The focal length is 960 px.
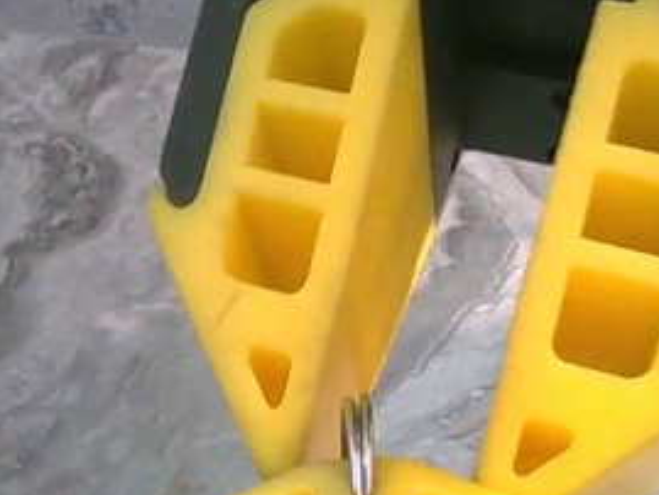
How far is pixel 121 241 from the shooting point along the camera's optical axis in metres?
0.480

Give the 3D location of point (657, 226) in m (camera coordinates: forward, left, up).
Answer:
(0.104, -0.036, 0.002)

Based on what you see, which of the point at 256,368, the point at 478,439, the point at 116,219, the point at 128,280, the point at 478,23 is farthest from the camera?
the point at 116,219

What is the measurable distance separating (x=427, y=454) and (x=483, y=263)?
12.5cm

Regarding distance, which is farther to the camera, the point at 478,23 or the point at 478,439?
the point at 478,439

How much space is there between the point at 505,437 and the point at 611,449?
1.0 centimetres

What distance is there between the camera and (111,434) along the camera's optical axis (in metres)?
0.378

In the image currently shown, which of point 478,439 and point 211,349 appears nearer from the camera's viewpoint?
point 211,349

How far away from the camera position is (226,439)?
0.378 m

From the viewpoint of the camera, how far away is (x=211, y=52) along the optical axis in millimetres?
115

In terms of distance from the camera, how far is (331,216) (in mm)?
108

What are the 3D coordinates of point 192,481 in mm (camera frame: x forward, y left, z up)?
(361, 50, -85)

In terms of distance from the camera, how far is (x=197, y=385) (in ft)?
1.316

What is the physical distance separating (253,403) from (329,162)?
0.097 ft

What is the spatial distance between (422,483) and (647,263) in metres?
0.034

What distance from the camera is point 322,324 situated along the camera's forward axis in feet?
0.348

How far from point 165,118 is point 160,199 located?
0.479m

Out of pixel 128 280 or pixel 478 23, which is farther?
pixel 128 280

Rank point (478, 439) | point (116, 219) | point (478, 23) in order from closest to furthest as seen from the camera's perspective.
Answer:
1. point (478, 23)
2. point (478, 439)
3. point (116, 219)

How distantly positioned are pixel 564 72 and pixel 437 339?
0.936ft

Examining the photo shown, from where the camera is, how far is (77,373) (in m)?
0.406

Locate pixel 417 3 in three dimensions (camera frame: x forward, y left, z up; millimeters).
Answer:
(116, -11, 30)

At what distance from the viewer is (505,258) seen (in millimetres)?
472
